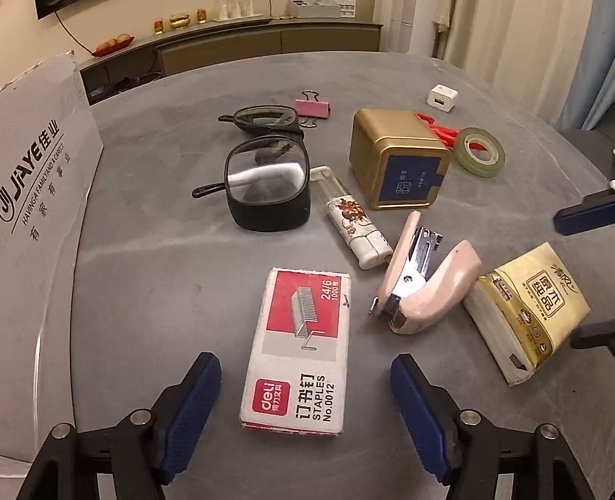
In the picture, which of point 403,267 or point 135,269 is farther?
point 135,269

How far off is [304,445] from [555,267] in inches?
6.07

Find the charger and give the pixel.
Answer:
(443,97)

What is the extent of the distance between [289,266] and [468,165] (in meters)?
0.18

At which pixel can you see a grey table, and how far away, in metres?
[188, 291], 0.142 metres

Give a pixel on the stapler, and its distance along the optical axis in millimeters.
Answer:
(430, 285), 118 millimeters

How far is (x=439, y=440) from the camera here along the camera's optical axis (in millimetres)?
62

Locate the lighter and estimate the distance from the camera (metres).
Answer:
(350,217), 0.162 metres

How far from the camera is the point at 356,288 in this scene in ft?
0.48

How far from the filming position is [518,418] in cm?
9.8

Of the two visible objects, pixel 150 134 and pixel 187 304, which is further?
pixel 150 134

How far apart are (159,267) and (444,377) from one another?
15.7 cm

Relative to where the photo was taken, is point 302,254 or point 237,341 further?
point 302,254

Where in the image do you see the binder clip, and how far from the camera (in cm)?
[312,108], 26.0 cm

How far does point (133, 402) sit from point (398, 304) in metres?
0.12

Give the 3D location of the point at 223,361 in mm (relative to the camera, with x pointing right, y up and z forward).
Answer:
(-37, -48, 120)

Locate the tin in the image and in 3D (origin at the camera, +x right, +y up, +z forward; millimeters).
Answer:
[394, 160], at (49, 51, 157)

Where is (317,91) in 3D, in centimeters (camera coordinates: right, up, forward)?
(1.2, 18.9, 31.8)

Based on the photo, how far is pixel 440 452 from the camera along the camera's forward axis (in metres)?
0.06

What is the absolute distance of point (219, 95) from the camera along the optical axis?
0.32m

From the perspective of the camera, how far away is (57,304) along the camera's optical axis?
116 mm

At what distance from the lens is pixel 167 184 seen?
201mm

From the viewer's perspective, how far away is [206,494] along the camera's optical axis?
0.08 metres
